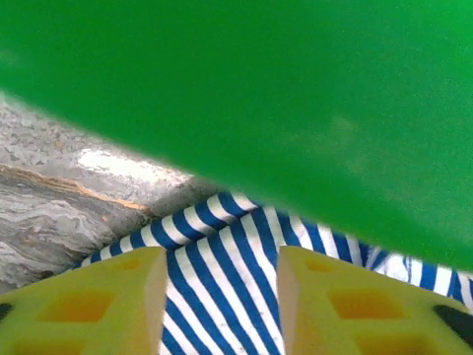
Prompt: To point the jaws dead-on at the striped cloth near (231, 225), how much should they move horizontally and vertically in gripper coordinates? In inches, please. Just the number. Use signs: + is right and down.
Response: (0.2, 1.1)

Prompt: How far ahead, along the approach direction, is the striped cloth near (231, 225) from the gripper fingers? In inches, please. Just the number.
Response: 1.9

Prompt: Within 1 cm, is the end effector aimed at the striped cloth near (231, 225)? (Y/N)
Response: N

